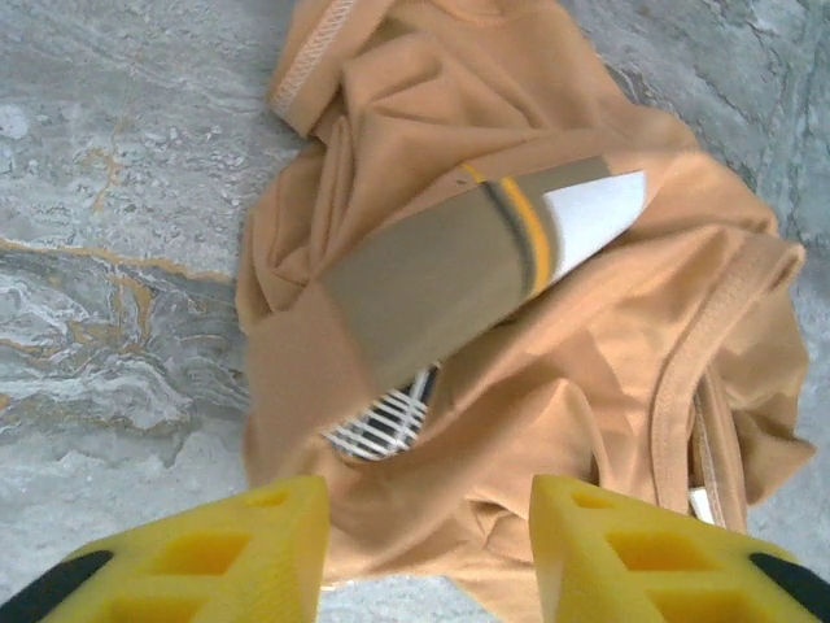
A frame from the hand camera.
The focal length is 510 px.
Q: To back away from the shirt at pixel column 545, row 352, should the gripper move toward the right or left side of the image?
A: left
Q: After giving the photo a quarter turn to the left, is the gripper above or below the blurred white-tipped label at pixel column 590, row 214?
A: below
